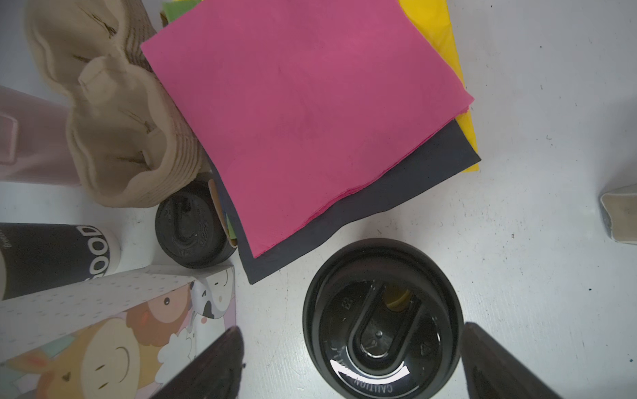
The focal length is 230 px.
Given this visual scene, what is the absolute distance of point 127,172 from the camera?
0.250 meters

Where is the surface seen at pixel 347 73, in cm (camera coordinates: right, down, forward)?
(2.5, -9.5, 18.8)

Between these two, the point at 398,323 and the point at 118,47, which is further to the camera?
the point at 118,47

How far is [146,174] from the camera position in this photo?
0.215 meters

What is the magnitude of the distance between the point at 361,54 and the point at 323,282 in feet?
0.541

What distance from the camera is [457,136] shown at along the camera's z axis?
0.158m

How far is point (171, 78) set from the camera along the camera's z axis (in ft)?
0.718

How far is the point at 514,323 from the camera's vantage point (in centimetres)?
19.1

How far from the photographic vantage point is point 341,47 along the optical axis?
7.47 inches

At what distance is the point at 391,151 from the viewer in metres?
0.171

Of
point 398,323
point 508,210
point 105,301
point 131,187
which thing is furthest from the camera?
point 131,187

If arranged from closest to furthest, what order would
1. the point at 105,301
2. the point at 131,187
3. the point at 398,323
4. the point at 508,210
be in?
the point at 398,323 → the point at 105,301 → the point at 508,210 → the point at 131,187

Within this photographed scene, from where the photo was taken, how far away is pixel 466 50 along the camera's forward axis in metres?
0.212

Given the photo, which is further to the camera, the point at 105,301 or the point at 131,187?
the point at 131,187

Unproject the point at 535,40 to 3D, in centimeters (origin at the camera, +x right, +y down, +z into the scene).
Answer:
(19.8, -13.8, 19.7)

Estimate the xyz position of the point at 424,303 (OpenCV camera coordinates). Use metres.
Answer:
(0.053, 0.049, 0.108)

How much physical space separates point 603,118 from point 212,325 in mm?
400

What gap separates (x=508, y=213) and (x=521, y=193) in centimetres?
2.0

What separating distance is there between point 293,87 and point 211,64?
0.075m

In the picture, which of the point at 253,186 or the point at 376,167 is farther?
the point at 253,186

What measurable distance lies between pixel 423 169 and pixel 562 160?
144 millimetres

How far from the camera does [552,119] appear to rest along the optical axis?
0.190m

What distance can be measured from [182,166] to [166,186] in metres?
0.023
